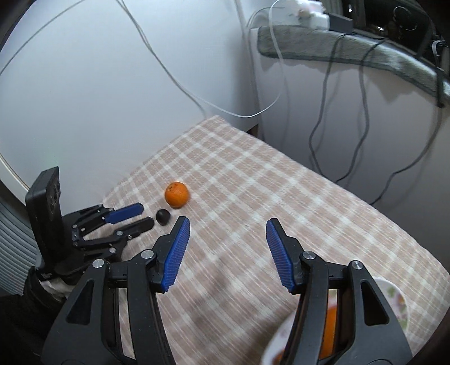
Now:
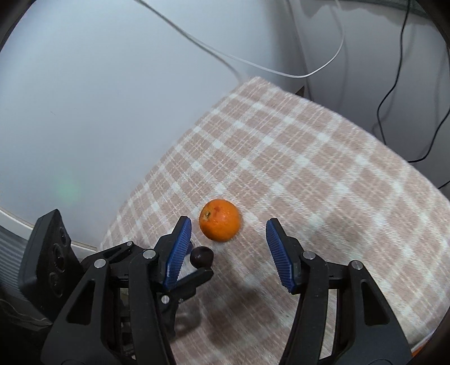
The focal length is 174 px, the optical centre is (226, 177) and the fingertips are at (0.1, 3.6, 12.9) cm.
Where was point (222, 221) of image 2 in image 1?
[177, 191]
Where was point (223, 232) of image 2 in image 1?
[177, 198]
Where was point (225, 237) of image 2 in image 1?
[179, 203]
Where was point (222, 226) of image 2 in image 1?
[177, 194]
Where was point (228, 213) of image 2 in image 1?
[182, 188]
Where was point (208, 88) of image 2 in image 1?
[183, 119]
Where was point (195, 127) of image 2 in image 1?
[169, 144]
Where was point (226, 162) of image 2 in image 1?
[186, 166]
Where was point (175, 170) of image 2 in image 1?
[153, 169]
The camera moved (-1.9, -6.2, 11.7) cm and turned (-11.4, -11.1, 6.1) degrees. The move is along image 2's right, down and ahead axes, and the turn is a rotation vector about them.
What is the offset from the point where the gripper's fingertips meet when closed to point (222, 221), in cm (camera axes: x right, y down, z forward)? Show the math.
Match in image 1: (177, 191)
Lens distortion: small
With the camera's turn undone = (177, 191) rotated by (11.4, 11.1, -6.1) degrees = (212, 160)
Parallax in y = 160 - 221 = -61 px
Pixels from centre = 160 - 177 = -17 px
Depth = (focal length * move down - pixels from centre * move ahead) / parallax = (174 * (-6.2) - (-17) * 11.7) / (-61) = (-1078.8 - (-198.9)) / (-61) = -879.9 / (-61) = 14.4 cm
Right of the camera = (x - centre x) * depth / focal length = (222 - 226) * 14.4 / 174 = -0.3 cm
Down from the camera = (y - centre y) * depth / focal length = (221 - 177) * 14.4 / 174 = 3.6 cm
From the fingertips = (right, down, depth) - fingertips = (-0.3, 3.6, 14.4) - (0.1, 3.6, 12.9) = (-0.4, 0.0, 1.5) cm
Would the fingertips close on that exact spot? maybe
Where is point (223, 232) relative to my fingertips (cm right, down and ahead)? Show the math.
Match in image 1: (177, 198)
Lens distortion: small
With the camera's turn undone = (177, 198) rotated by (11.4, 11.1, -6.1) degrees = (213, 166)
Parallax in y = 166 - 232 = -66 px
Pixels from centre = 166 - 177 = -11 px
Depth = (focal length * move down - pixels from centre * move ahead) / parallax = (174 * (-6.2) - (-11) * 11.7) / (-66) = (-1078.8 - (-128.7)) / (-66) = -950.1 / (-66) = 14.4 cm
Right of the camera ~ -0.3 cm
Down from the camera ~ 4.7 cm
From the fingertips = (right, down, depth) - fingertips = (-0.3, 4.7, 14.4) - (0.1, 3.6, 12.9) = (-0.4, 1.1, 1.5) cm
Would the fingertips close on that exact spot? maybe
